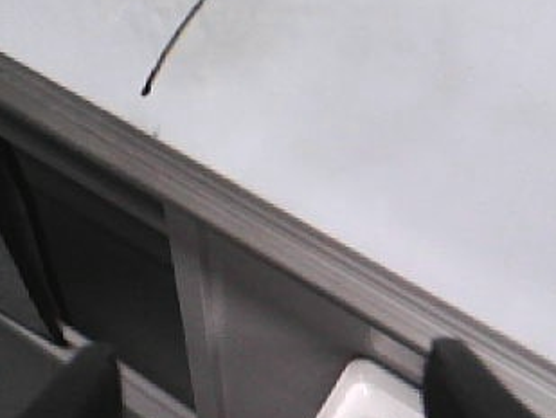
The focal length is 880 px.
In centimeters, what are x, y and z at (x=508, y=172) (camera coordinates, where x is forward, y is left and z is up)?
(27.8, -7.3, 1.2)

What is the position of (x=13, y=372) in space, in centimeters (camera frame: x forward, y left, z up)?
(119.8, 35.4, -21.7)

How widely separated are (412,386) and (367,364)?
2.4cm

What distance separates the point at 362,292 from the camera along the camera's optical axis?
0.995 feet

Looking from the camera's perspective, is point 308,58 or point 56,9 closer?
point 308,58

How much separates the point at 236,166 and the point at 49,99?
86 millimetres

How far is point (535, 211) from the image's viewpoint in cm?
27.6

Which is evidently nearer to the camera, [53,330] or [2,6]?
[2,6]

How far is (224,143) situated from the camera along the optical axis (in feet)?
1.053

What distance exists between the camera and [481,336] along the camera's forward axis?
289 mm

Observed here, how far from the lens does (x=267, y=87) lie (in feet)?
1.016

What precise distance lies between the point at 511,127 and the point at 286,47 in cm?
8.2

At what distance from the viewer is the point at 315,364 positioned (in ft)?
1.558

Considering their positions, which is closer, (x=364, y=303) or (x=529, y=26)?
(x=529, y=26)

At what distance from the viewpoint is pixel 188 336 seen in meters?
0.533

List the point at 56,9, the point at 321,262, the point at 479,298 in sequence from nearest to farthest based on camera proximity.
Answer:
the point at 479,298 → the point at 321,262 → the point at 56,9

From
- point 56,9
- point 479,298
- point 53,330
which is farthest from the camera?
point 53,330

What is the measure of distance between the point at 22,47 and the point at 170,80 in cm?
7.1

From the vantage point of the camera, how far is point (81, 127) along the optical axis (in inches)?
13.56

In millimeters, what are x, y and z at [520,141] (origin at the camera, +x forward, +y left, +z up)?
(275, -76, 21)

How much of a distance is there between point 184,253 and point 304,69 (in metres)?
0.177

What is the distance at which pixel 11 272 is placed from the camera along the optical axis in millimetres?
646

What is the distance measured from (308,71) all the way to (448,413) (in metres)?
0.216
